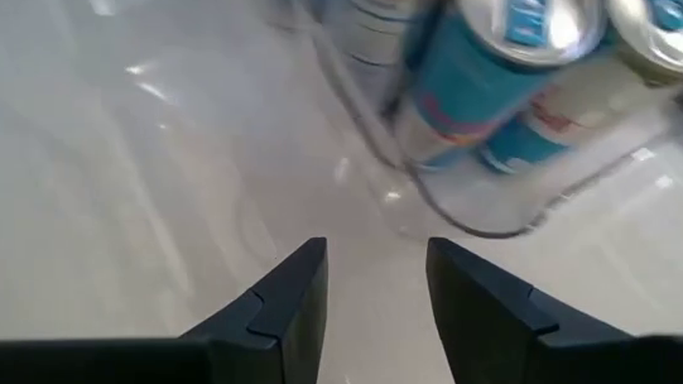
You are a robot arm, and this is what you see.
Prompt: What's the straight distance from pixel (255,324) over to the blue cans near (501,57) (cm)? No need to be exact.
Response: 13 cm

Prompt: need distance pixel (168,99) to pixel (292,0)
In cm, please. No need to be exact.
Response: 11 cm

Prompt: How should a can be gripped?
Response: Grip it gently around its sides so the thin wall doesn't dent.

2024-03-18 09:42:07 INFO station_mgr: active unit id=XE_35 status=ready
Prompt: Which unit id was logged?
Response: XE_35

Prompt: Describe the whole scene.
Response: Several cans, some with blue tabs, stand in a clear container at the upper right. The rest of the view is mostly a pale, shiny surface with soft reflections. Two dark gripper fingers reach in from the bottom edge.

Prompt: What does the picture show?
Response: A blurry close view of drink cans in a clear container on a pale surface, with a dark gripper in the foreground.

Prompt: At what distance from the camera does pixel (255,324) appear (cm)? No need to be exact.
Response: 6 cm

